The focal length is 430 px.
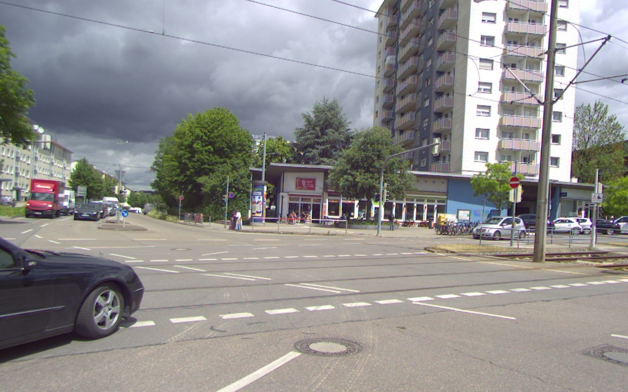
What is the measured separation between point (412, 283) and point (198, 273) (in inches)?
185

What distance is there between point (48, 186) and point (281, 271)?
34357mm

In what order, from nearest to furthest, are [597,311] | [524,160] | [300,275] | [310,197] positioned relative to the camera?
[597,311]
[300,275]
[310,197]
[524,160]

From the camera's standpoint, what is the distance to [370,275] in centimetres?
991

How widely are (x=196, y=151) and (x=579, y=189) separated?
46722mm

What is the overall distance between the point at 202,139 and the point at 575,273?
4846 centimetres

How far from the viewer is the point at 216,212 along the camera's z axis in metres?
50.7

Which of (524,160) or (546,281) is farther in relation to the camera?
(524,160)

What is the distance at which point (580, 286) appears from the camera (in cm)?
951

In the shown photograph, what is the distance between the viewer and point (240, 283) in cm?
842

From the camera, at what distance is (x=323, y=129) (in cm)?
7145

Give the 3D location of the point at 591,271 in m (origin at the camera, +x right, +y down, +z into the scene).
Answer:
(7.64, 2.01, 11.97)

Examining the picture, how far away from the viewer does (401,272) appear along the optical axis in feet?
35.2

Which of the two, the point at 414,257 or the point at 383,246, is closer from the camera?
the point at 414,257

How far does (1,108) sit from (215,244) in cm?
1706

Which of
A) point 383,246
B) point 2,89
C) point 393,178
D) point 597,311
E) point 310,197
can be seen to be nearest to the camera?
point 597,311

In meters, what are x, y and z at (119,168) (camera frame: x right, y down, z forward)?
(-15.02, -2.02, 33.29)

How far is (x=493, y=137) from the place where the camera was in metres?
54.4

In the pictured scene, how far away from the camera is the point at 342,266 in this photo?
11.3 m

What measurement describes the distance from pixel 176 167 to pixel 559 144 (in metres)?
48.5

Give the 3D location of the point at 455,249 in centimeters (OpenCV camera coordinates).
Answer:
(568, 206, 1738)

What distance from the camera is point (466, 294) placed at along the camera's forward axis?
26.4 ft

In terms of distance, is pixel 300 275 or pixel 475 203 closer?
pixel 300 275
